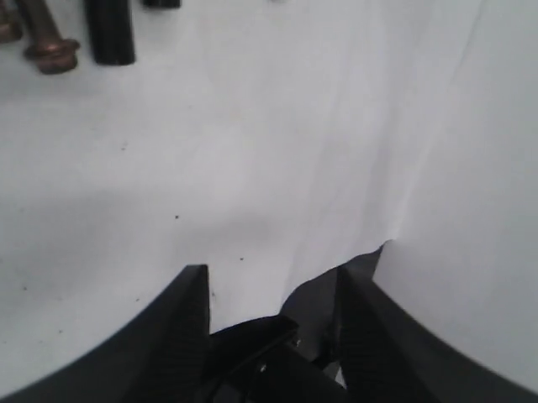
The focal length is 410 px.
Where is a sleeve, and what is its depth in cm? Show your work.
Position in the image: (109, 32)
Edge pixels: (88, 34), (132, 30)
Size in pixels = √((132 − 88)² + (34 − 30)²) = 44 px
Physical size ≈ 1.6 cm
Depth = focal length × physical size / size in pixels = 410 × 1.6 / 44 = 14.9 cm
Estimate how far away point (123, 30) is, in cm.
16.2
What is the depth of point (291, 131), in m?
0.29
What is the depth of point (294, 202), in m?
0.34
